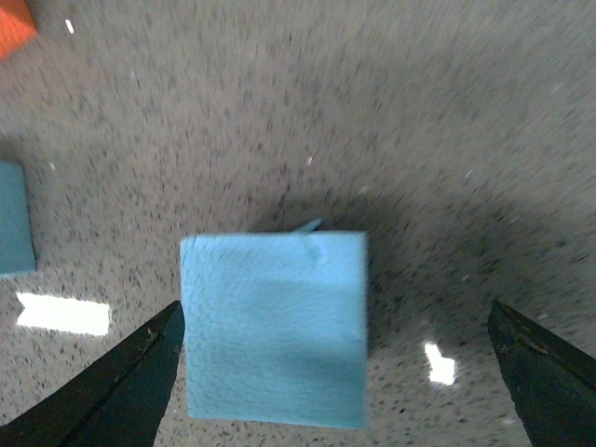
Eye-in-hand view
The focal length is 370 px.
For the next grasp on the speckled blue block located at (274, 303), shift left or shift right? Reply in plain English.
left
In the direction the gripper is pointing, how far off is the speckled blue block located at (274, 303)? Round it. Reply in plain English.
Around 1cm to go.
